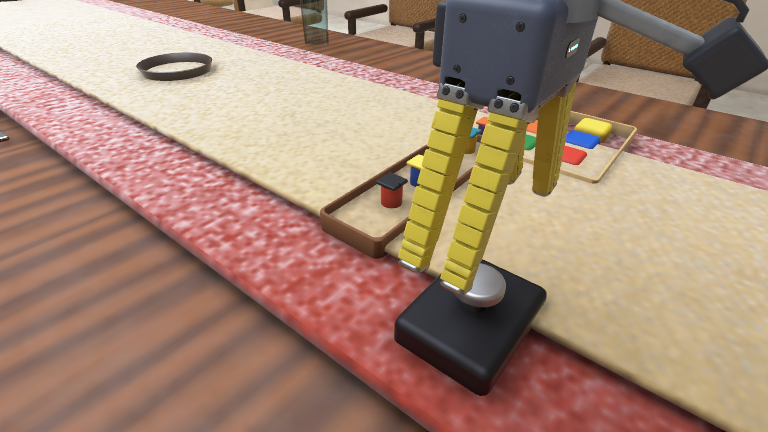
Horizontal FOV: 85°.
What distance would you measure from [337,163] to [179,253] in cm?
22.9

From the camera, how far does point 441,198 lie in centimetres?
24.0

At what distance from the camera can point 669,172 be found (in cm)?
57.6

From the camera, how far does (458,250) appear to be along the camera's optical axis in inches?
9.25

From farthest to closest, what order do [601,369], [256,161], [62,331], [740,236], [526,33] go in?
[256,161] → [740,236] → [62,331] → [601,369] → [526,33]

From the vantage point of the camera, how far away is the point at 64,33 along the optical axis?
3.854 feet

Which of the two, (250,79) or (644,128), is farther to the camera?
(250,79)

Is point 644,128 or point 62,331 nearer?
point 62,331

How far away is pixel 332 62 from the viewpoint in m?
1.027

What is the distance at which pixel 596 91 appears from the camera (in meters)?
0.954

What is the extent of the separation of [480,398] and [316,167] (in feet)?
1.203

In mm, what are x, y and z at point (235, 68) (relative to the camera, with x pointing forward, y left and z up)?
(933, 327, 325)

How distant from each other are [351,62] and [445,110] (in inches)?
34.14

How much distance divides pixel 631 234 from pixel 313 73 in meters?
0.697

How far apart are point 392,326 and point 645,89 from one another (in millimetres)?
1927

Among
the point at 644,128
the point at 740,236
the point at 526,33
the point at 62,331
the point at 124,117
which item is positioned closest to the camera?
the point at 526,33

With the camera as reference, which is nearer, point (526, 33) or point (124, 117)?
point (526, 33)

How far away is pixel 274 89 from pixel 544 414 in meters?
0.728

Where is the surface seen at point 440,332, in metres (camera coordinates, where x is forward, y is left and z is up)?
(0.338, -0.045, -0.093)

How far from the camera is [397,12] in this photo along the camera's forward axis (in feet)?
8.911

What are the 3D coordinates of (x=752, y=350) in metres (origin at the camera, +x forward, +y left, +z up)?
(0.341, -0.296, -0.108)

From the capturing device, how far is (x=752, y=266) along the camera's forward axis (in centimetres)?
42.3

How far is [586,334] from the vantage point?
35.2cm
